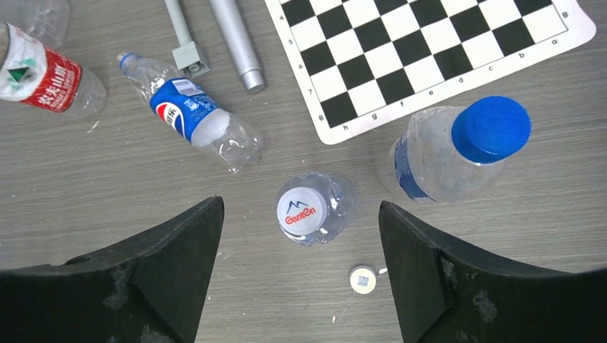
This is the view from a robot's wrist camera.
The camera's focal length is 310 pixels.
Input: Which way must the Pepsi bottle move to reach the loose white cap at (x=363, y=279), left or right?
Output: right
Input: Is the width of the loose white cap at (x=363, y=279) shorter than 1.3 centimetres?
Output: nope
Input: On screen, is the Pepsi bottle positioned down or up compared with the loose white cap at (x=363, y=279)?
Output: up
